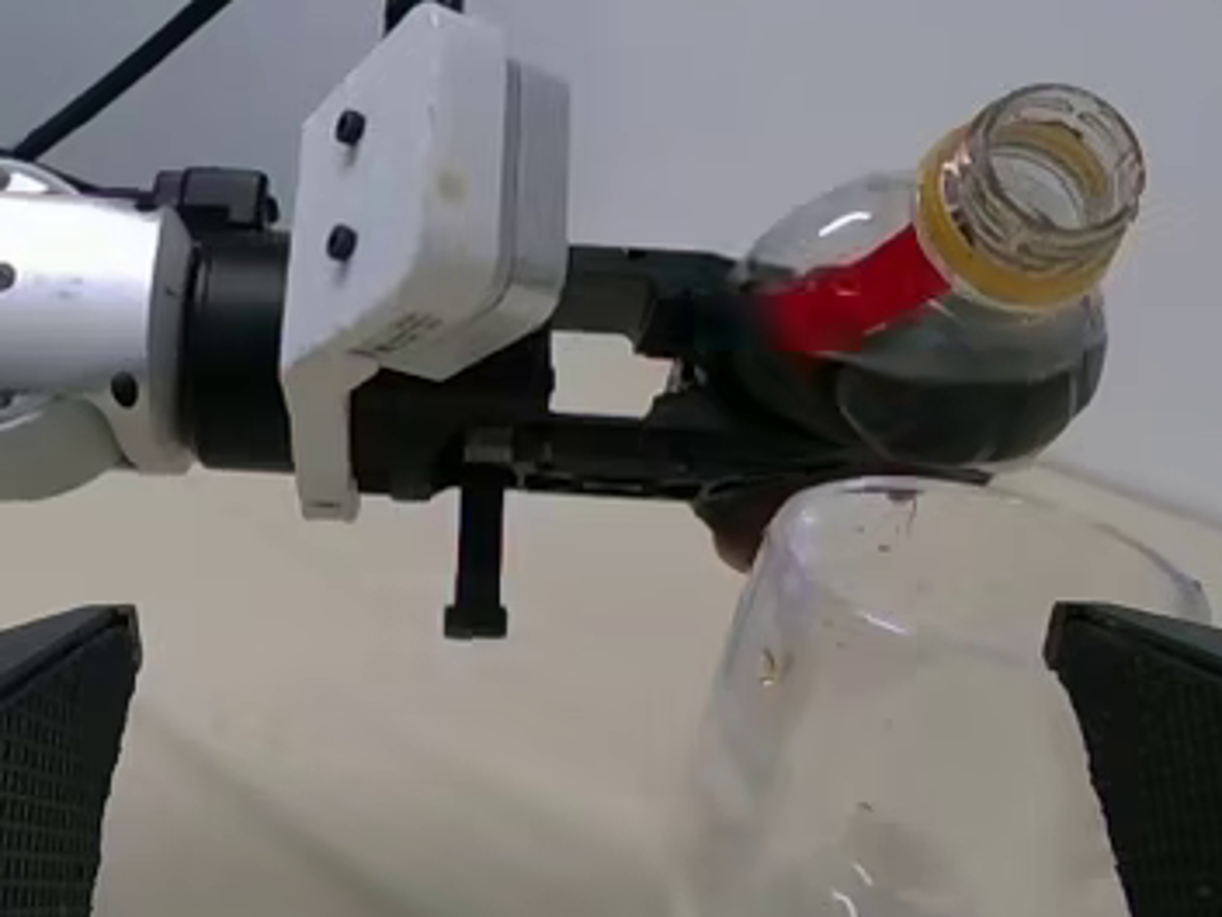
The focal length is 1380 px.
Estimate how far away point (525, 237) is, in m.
0.196
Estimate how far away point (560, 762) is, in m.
0.422
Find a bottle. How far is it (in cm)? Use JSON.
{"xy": [932, 317], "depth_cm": 21.3}
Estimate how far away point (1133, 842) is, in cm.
9.2
